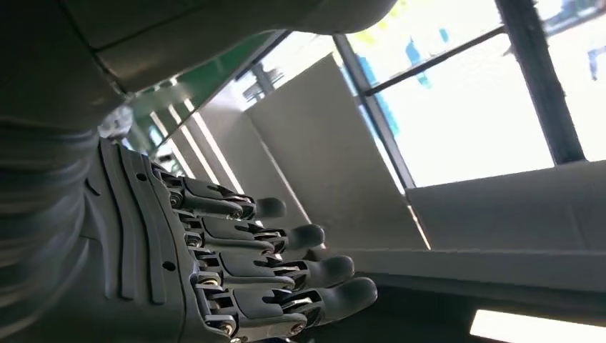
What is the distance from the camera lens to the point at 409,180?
309.0 centimetres
